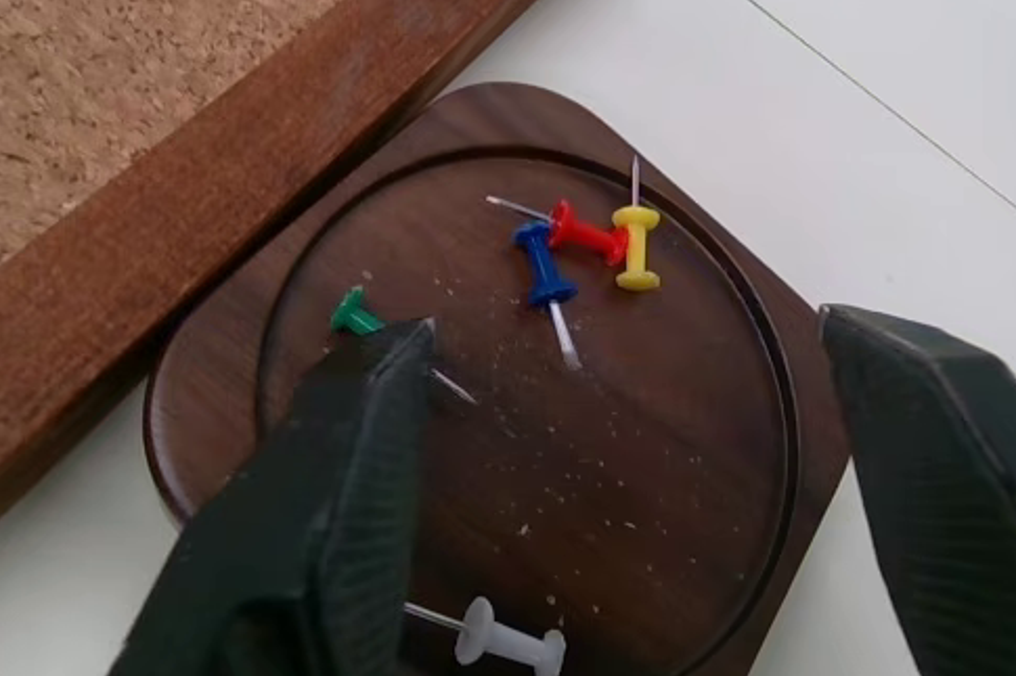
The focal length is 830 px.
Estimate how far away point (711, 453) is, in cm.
12.9
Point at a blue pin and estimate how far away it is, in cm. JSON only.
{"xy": [549, 289], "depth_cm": 12.9}
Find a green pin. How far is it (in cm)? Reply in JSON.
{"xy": [348, 317], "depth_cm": 11.5}
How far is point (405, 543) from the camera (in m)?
0.09
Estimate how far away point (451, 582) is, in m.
0.11
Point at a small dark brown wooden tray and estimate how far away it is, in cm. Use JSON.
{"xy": [633, 503], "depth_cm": 12.2}
